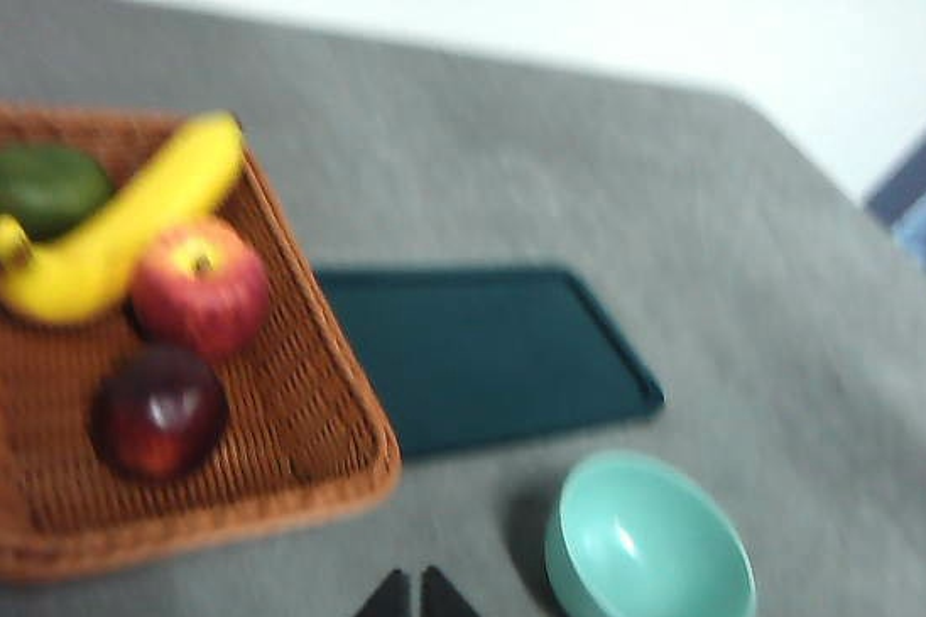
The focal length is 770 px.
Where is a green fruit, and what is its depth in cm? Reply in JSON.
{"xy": [49, 185], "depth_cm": 41.1}
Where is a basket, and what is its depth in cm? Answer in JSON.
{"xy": [29, 507], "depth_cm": 35.1}
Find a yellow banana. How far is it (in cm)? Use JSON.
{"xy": [68, 279], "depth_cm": 37.3}
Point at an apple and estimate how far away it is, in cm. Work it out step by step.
Position in the image: (198, 291)
Endpoints: (152, 242), (249, 339)
Apparent span = √((249 - 152)² + (339 - 242)²) = 137 px
True span ≈ 6.8 cm
Distance from the camera = focal length × true span / apparent span = 770 × 6.8 / 137 = 38.2 cm
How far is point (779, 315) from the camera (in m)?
0.749
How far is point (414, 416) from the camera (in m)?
0.483
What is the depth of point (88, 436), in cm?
38.2
